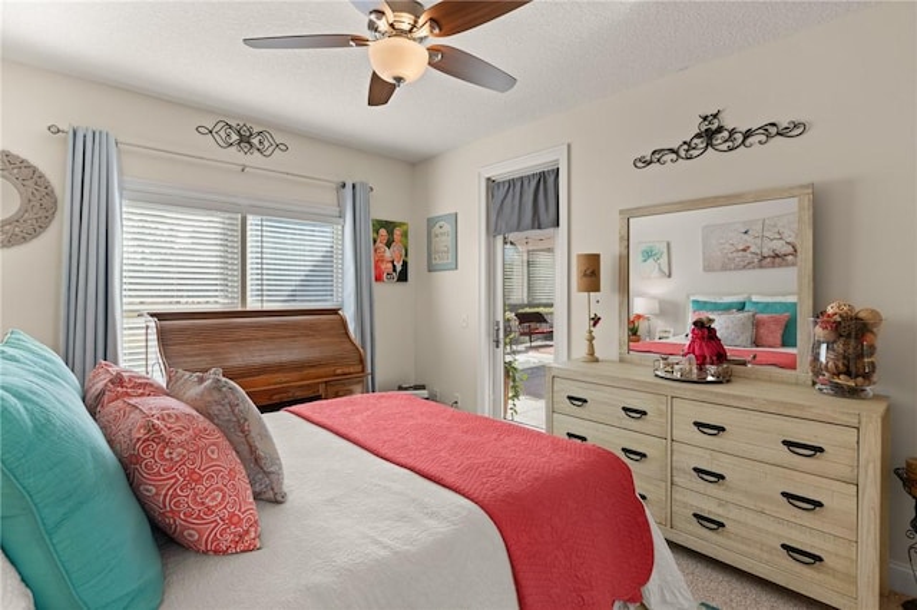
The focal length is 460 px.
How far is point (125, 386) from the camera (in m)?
1.356
